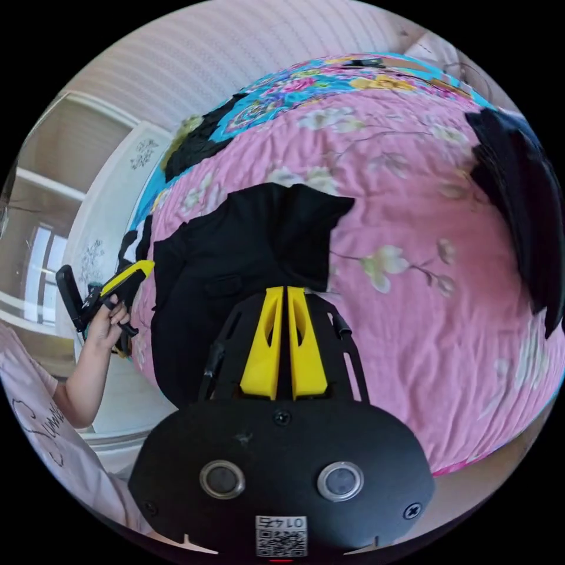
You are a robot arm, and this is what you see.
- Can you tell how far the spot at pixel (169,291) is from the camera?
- It's 38.1 centimeters away.
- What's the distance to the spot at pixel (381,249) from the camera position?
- It's about 17.9 centimeters away.
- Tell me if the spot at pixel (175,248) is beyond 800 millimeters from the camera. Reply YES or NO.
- NO
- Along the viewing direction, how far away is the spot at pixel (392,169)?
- Depth: 18.1 centimeters.
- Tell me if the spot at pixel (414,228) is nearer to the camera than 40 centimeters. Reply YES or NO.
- YES
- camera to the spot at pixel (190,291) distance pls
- The depth is 33.8 centimeters.
